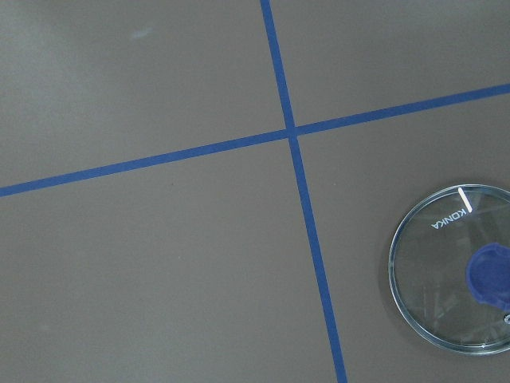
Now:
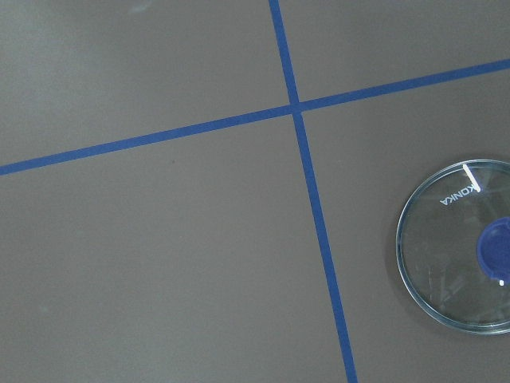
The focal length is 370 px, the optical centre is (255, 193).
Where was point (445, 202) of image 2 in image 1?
[436, 226]
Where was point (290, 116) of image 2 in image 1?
[286, 140]
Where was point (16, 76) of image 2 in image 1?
[19, 99]
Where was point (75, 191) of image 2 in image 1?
[76, 211]
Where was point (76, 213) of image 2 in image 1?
[77, 233]
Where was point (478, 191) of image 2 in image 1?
[469, 215]
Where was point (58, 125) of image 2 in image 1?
[60, 147]
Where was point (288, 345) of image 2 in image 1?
[283, 363]
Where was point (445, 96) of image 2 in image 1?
[436, 121]
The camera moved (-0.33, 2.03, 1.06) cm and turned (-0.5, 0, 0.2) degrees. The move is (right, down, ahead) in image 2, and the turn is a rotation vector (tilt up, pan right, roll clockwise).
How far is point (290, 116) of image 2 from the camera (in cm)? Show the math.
Same point in image 1: (286, 140)
Lens distortion: small
With the camera's turn undone = (286, 140) rotated by (0.5, 0, -0.2) degrees = (286, 137)
Disparity in y = 137 − 116 = 21 px
Pixels from centre = 137 − 193 = -56 px
Depth = (focal length × move down − pixels from centre × move ahead) / disparity = (370 × 2.03 − (-56) × 1.06) / 21 = (751.1 − (-59.36)) / 21 = 810.46 / 21 = 38.6 cm
